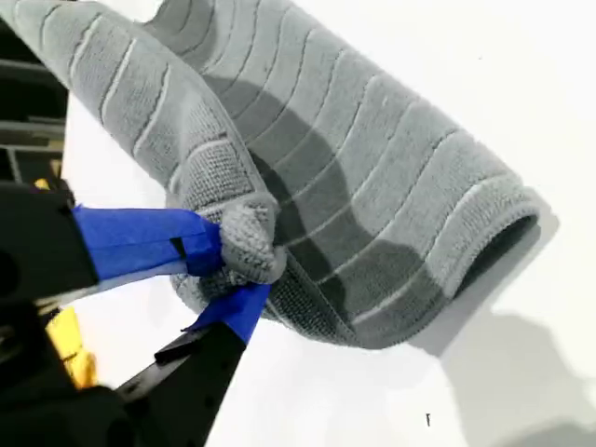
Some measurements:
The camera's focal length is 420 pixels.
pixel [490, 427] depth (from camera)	17.4 centimetres
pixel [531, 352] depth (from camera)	16.0 centimetres
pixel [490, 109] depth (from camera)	16.8 centimetres
